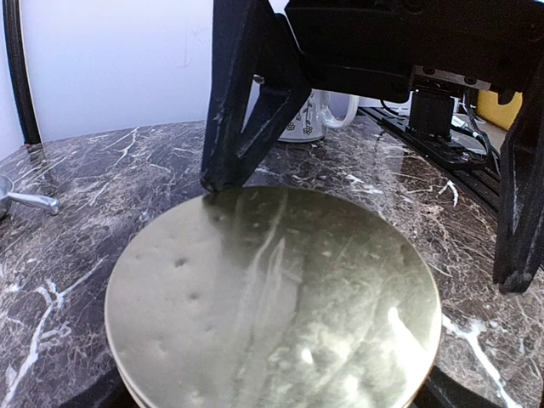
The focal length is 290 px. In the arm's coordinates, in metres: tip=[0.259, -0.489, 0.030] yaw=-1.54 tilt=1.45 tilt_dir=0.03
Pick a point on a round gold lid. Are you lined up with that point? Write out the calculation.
Round gold lid: pixel (259, 297)
Where the gripper would land if lowered vertically: (272, 360)
Offset right in the image ≈ -0.002 m
Offset up in the image ≈ -0.007 m (measured in the arm's xy plane; from this camera angle, the point appears above the landing spot)
Image right, in the arm's axes = (cos(yaw), sin(yaw)) = (cos(-1.54), sin(-1.54)) = (0.031, -1.000)
Image up, in the arm's axes = (-sin(yaw), cos(yaw)) = (1.000, 0.031)
Move = offset right × image right + offset up × image up = -0.002 × (0.031, -1.000) + (-0.007) × (1.000, 0.031) = (-0.007, 0.002) m
Goal = tip + move = (0.259, -0.489) + (-0.007, 0.002) = (0.252, -0.487) m
Length of the move = √((-0.007)² + 0.002²) = 0.007 m
Lined up (within 0.02 m)? 0.007 < 0.02, so yes
